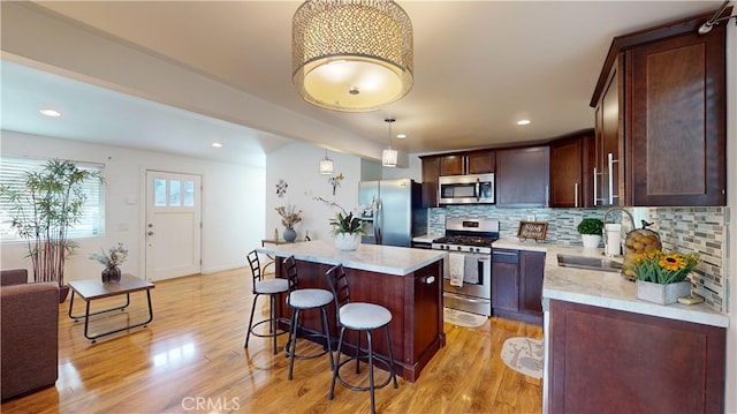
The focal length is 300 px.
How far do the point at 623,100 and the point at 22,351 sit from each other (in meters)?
4.17

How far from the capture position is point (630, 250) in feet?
6.55

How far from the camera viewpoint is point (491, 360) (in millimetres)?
2676

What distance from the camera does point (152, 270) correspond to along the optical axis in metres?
5.40

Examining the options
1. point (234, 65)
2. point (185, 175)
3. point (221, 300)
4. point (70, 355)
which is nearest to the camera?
point (234, 65)

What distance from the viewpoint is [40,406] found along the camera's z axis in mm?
2037

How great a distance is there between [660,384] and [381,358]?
169 cm

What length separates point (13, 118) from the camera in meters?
3.44

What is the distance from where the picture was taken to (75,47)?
1675 millimetres

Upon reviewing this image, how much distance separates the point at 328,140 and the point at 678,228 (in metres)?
3.09

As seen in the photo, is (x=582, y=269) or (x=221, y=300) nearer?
(x=582, y=269)

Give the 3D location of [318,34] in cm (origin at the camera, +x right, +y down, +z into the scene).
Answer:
(-18, -63, 108)

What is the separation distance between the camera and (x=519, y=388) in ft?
7.42

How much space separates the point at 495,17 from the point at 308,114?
82.8 inches

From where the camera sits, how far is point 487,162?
13.9 feet

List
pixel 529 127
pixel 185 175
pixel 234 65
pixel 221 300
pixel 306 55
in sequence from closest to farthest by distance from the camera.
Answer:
pixel 306 55 < pixel 234 65 < pixel 529 127 < pixel 221 300 < pixel 185 175

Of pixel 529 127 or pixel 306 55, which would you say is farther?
pixel 529 127

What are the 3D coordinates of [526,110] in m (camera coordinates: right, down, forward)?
(1.54, -0.94, 2.90)

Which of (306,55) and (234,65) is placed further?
(234,65)

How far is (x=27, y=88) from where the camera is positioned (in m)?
2.70

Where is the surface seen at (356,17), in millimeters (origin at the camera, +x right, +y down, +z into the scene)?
(-43, -669, 1056)

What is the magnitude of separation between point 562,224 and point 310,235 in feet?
13.0

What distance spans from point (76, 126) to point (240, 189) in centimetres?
324
